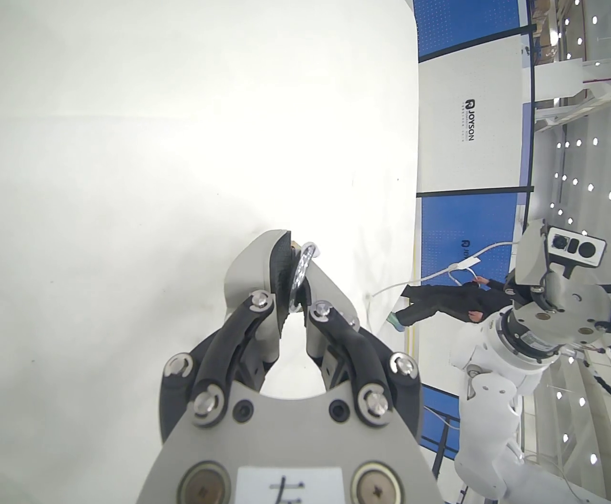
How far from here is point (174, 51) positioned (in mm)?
106

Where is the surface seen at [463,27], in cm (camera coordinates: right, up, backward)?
(155.8, 219.9, -206.7)

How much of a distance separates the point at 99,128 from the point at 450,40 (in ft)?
10.95

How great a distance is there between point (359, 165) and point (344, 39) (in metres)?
0.13

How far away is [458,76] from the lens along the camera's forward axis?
225.3 centimetres

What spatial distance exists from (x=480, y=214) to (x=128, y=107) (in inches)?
126.26

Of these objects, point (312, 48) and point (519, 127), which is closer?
point (312, 48)

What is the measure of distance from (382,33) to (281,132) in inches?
10.90

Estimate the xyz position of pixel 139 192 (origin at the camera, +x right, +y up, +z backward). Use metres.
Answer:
(-0.079, 0.028, -0.103)

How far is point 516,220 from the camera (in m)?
2.38

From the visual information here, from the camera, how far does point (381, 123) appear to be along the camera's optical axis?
0.33m

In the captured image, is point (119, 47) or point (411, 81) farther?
point (411, 81)

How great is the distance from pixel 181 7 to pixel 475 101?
122.25 inches

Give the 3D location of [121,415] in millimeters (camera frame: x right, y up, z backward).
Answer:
(-94, -83, -106)

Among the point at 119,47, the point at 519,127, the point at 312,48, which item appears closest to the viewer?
the point at 119,47

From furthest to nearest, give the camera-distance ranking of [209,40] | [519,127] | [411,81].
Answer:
[519,127], [411,81], [209,40]

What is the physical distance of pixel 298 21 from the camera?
172 millimetres

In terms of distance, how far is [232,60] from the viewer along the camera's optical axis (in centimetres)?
13.3

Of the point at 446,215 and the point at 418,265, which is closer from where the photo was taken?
the point at 446,215

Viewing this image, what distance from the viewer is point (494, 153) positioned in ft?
7.54

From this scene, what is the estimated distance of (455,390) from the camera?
349.8 cm

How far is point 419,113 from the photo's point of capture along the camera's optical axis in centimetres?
258.7

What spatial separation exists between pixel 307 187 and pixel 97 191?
151mm
